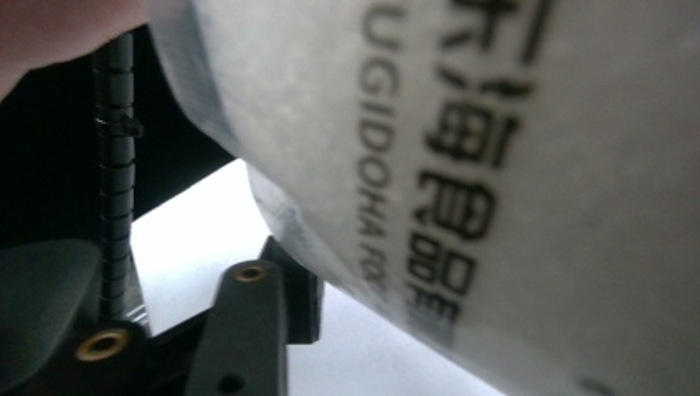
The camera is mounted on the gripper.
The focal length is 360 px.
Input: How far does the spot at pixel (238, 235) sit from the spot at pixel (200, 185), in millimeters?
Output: 91 mm
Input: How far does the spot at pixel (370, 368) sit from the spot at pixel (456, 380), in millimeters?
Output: 43 mm
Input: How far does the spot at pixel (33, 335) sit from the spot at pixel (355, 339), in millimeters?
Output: 149 mm
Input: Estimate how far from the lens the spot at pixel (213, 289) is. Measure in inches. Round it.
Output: 10 in
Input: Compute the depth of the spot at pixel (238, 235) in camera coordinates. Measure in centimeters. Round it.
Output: 28 cm
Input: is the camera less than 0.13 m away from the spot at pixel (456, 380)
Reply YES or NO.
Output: NO
